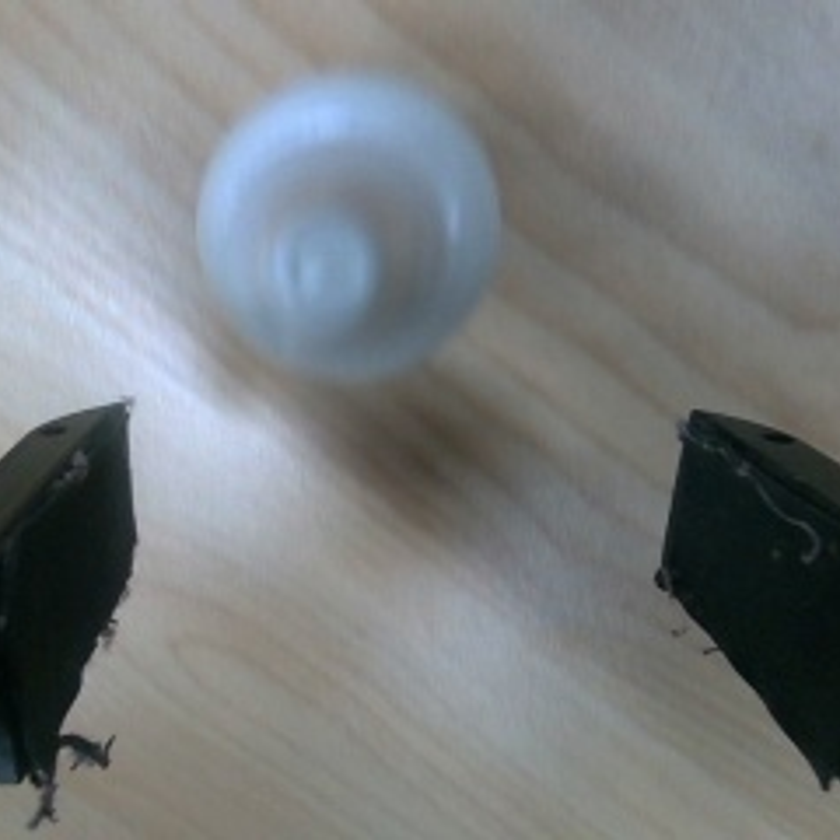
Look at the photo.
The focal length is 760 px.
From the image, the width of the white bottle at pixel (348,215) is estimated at 4.8 cm.
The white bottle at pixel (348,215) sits 12.4 cm from the camera.
